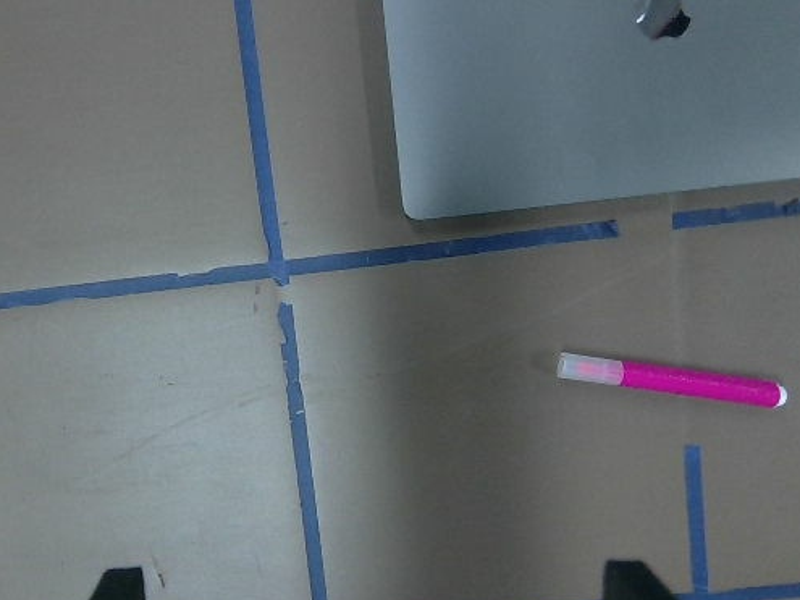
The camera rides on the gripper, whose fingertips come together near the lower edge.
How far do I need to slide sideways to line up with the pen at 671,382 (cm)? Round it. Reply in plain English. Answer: Measured sideways from the fingers, the position of the pen at 671,382 is 20 cm to the right.
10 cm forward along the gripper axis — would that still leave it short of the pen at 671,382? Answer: yes
